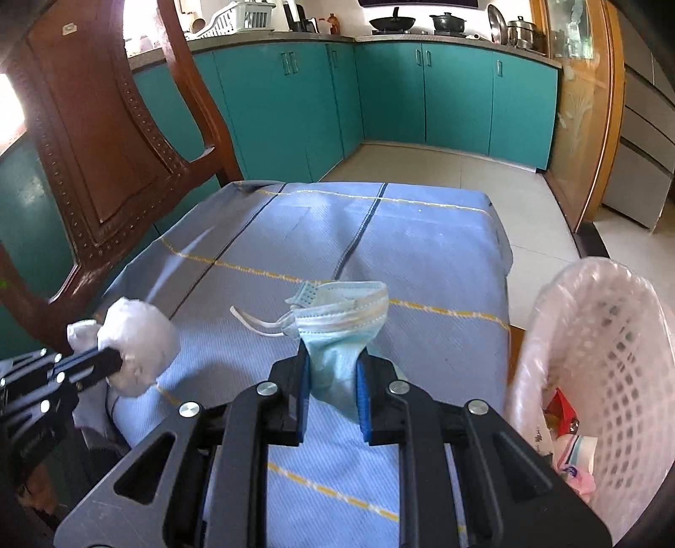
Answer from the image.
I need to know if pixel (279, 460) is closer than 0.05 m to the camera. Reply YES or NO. NO
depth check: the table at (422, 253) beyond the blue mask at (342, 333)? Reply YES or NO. YES
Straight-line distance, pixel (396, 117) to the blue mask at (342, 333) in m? 1.721
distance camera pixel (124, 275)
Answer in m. 0.256
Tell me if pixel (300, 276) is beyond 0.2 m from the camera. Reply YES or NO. YES
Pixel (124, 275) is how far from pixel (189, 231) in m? 0.122
